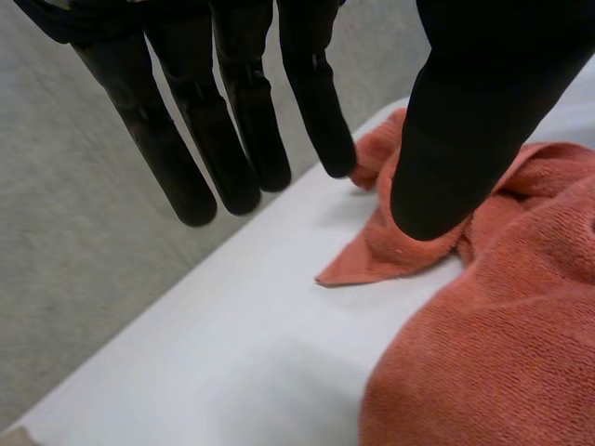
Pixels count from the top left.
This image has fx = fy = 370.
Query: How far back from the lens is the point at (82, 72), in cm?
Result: 51.4 centimeters.
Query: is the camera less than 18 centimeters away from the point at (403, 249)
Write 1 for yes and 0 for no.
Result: 0
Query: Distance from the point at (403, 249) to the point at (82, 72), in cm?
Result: 50.2 centimeters.
